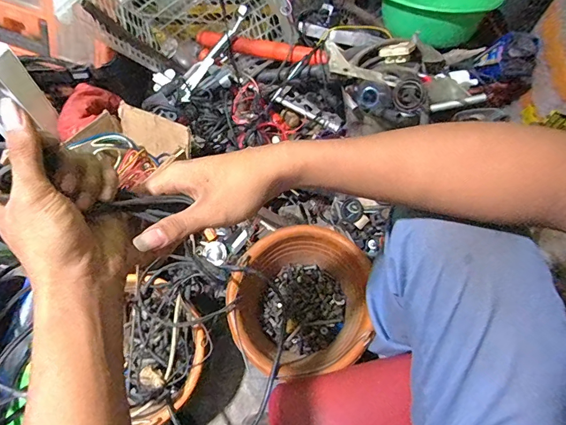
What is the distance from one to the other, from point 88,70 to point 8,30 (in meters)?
0.202

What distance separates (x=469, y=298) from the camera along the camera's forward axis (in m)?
0.364

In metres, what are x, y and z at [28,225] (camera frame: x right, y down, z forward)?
(-0.162, 0.008, 0.244)

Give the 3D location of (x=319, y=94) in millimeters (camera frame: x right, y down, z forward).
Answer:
(87, -281, 928)

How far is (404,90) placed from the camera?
77.0cm

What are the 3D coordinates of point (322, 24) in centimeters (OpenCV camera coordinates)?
(9.7, -46.4, 96.4)

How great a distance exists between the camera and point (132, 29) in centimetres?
86.6

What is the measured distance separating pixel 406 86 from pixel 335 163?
523 mm

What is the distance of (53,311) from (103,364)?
0.047 m

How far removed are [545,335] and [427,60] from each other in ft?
1.995

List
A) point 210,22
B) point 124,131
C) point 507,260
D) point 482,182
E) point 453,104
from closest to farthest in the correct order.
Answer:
1. point 482,182
2. point 507,260
3. point 453,104
4. point 124,131
5. point 210,22

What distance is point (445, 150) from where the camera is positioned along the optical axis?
31.1 cm

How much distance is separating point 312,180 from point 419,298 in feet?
0.604

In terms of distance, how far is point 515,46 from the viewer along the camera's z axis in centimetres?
87.8

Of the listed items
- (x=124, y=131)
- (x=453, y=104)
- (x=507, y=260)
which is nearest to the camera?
(x=507, y=260)

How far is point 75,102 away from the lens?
837 mm

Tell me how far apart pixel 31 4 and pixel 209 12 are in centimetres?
37.8

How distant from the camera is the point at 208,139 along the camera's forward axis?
0.841 metres

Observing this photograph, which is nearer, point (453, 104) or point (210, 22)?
point (453, 104)

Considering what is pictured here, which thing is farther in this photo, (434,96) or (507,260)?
(434,96)

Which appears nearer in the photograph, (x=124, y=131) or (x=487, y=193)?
(x=487, y=193)

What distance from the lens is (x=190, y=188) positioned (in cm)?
32.8

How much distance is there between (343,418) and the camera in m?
0.546
